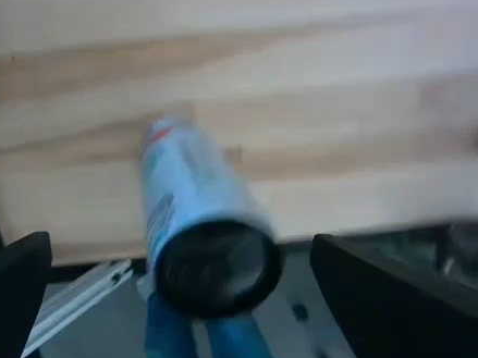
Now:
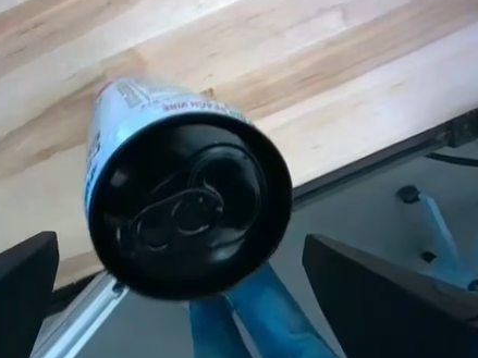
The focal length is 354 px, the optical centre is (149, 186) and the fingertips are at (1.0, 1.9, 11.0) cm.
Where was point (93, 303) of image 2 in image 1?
[93, 285]
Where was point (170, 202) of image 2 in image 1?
[204, 264]
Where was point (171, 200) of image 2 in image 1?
[205, 263]
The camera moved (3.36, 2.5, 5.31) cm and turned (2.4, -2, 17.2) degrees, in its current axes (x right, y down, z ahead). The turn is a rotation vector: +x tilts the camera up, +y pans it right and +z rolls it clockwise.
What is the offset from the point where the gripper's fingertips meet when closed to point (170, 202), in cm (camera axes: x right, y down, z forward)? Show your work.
Same point in image 1: (204, 264)
Lens distortion: small
With the camera's turn undone = (204, 264) rotated by (-2.4, 2, -17.2) degrees = (240, 258)
Disparity in x = 240 - 170 = 70 px
Pixels from centre = 240 - 149 = 91 px
Depth = (focal length · move right - pixels from centre · move ahead) / disparity = (354 · 3.36 - 91 · 5.31) / 70 = (1189.44 - 483.21) / 70 = 706.23 / 70 = 10.1 cm
Right of the camera = (x - centre x) · depth / focal length = (170 - 149) · 10.1 / 354 = 0.6 cm
Down from the camera = (y - centre y) · depth / focal length = (202 - 186) · 10.1 / 354 = 0.5 cm
From the fingertips = (right, down, depth) - fingertips = (0.6, 0.5, 10.1) - (1.0, 1.9, 11.0) = (-0.4, -1.4, -0.9) cm
If I closed now, would that point be between the fingertips? maybe
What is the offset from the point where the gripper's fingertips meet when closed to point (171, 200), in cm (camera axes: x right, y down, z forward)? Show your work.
Same point in image 1: (205, 263)
Lens distortion: small
With the camera's turn undone = (205, 263) rotated by (-2.4, 2, -17.2) degrees = (241, 257)
Disparity in x = 241 - 171 = 70 px
Pixels from centre = 241 - 149 = 92 px
Depth = (focal length · move right - pixels from centre · move ahead) / disparity = (354 · 3.36 - 92 · 5.31) / 70 = (1189.44 - 488.52) / 70 = 700.92 / 70 = 10.0 cm
Right of the camera = (x - centre x) · depth / focal length = (171 - 149) · 10.0 / 354 = 0.6 cm
Down from the camera = (y - centre y) · depth / focal length = (200 - 186) · 10.0 / 354 = 0.4 cm
From the fingertips = (right, down, depth) - fingertips = (0.6, 0.4, 10.0) - (1.0, 1.9, 11.0) = (-0.4, -1.5, -1.0) cm
If I closed now, would that point be between the fingertips? maybe
